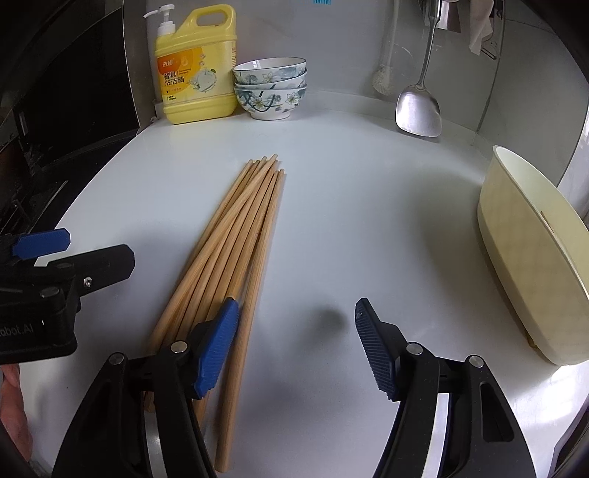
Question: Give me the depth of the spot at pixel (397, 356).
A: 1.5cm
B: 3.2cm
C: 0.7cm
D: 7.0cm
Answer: D

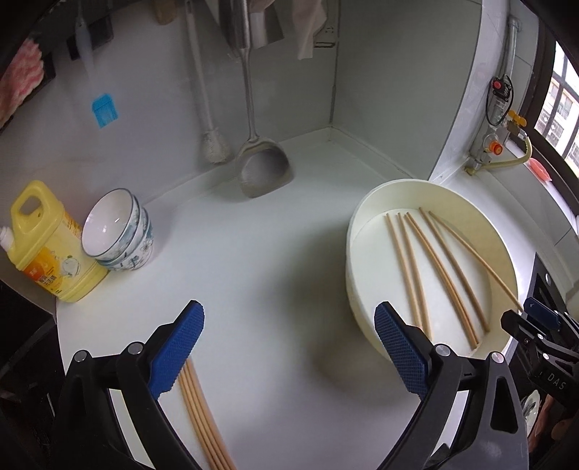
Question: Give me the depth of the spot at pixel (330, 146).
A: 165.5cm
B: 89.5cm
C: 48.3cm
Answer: C

